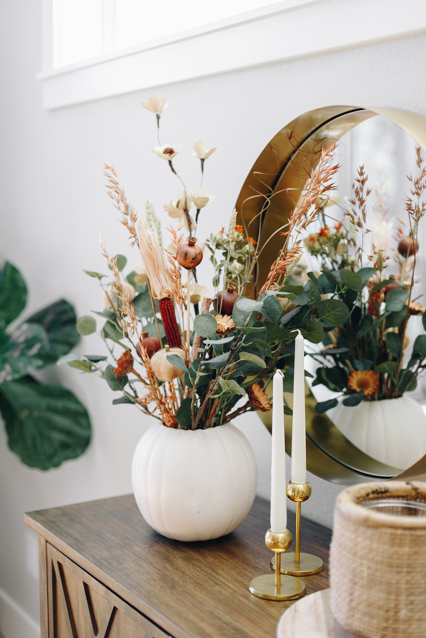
The photo places the brass candlestick holder seen at (x=296, y=557) at a depth of 1.3 meters.
The photo places the white pumpkin vase seen at (x=194, y=480) at a depth of 1.3 meters.
The photo places the dried floral arrangement seen at (x=204, y=337) at a depth of 1.3 meters.
The photo places the white taper candle seen at (x=278, y=458) at a depth of 1.2 meters.
The photo places the spot at (x=237, y=98) at a depth of 1.7 meters.
The photo places the spot at (x=384, y=390) at a depth of 1.4 meters.
From the dried floral arrangement seen at (x=204, y=337) to the spot at (x=384, y=390) it is 0.3 meters.
The estimated distance from the white taper candle seen at (x=278, y=458) to the white pumpkin vase seen at (x=194, y=480) is 0.2 meters.
